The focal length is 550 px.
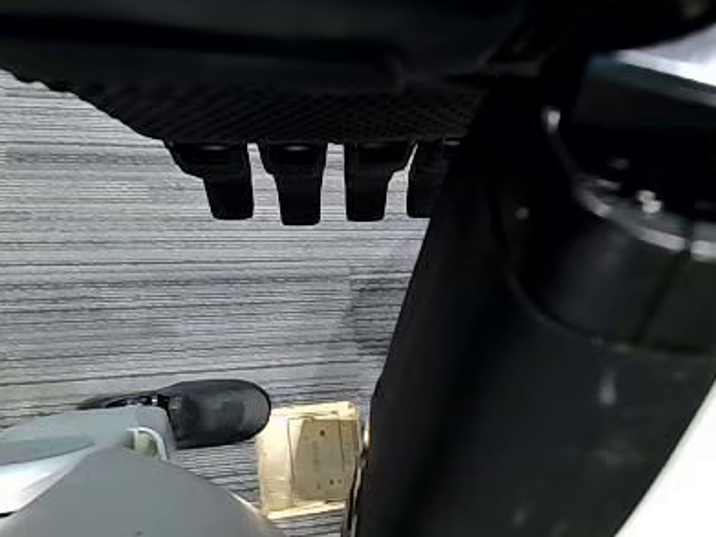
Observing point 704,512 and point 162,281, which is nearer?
point 704,512

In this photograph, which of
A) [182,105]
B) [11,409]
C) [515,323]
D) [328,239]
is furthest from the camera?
[328,239]

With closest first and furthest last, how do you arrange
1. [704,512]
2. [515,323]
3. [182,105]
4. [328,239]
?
[515,323] < [182,105] < [704,512] < [328,239]

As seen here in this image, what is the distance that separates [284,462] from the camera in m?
0.58

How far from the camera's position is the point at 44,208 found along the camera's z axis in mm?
583

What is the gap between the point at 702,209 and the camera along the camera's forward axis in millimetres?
44

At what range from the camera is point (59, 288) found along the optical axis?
1.863 ft

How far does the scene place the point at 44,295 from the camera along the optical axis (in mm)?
563

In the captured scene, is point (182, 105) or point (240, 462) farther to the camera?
point (240, 462)

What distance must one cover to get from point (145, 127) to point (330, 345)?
1.788ft

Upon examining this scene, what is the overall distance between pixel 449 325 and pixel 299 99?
1.44 inches

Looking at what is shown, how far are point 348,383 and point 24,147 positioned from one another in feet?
1.42

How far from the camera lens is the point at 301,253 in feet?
2.09

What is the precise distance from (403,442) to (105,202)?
2.008ft

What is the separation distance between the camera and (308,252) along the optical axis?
2.099 ft

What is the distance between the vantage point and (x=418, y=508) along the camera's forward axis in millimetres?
62

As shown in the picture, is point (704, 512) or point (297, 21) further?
point (704, 512)

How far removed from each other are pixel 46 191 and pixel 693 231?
0.66 m

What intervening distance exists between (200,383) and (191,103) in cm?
52.6

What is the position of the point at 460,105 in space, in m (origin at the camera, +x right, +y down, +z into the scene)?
(0.012, -0.019, 0.066)

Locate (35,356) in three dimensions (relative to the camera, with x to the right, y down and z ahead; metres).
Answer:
(-0.326, 0.089, 0.549)

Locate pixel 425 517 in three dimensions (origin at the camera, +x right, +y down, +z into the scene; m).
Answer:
(0.008, 0.028, 0.061)

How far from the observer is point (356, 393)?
614 millimetres
